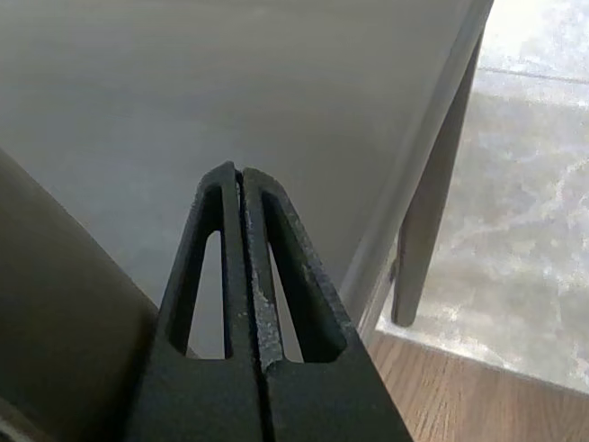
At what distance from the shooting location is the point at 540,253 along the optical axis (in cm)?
95.1

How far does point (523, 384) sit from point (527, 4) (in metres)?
0.87

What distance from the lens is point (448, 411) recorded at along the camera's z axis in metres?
0.81

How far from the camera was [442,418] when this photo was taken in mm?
805

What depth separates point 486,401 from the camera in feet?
2.68

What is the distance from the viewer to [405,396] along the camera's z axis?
2.697 feet

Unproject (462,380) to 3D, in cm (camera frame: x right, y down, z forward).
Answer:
(22.4, 21.5, 83.4)

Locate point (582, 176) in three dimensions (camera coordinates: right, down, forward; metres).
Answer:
(0.468, -0.074, 1.039)

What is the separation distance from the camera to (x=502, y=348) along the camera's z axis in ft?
2.82

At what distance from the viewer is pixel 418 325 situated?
0.89 m

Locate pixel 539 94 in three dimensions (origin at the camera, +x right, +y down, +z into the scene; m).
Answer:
(0.453, -0.239, 1.163)

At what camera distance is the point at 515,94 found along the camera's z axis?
3.828ft

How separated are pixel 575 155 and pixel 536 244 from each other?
210 mm

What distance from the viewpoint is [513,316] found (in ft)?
2.92
